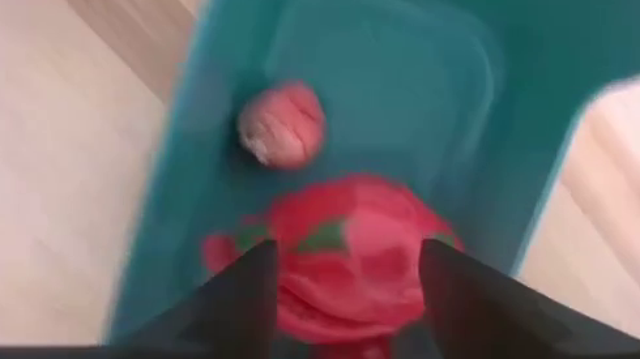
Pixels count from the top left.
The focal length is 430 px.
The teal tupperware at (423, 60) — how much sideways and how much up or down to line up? I'd say 2.9 centimetres right and 4.2 centimetres up.
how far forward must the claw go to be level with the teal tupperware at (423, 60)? Around 6.1 centimetres to go.
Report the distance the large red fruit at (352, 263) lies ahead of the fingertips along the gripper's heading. 0.6 centimetres along the approach axis.
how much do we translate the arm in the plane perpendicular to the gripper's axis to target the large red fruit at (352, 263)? It needs 0.0 centimetres left and 0.7 centimetres down.
